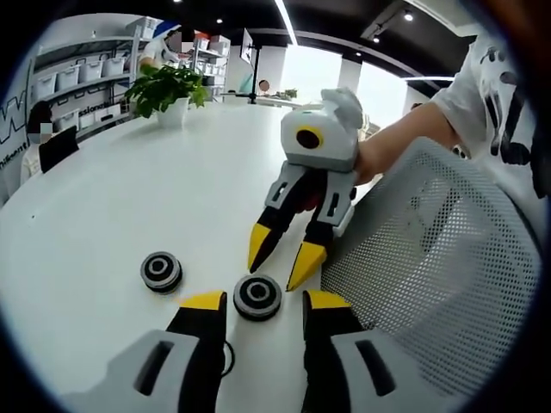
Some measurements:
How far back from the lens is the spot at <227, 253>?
about 0.196 meters
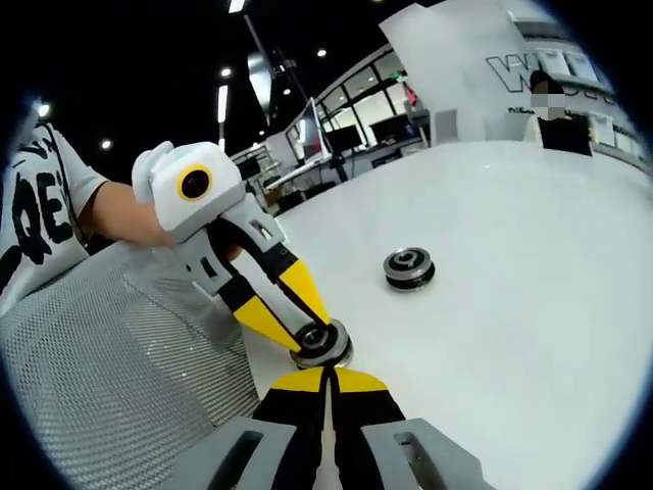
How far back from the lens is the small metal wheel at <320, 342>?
about 0.133 meters
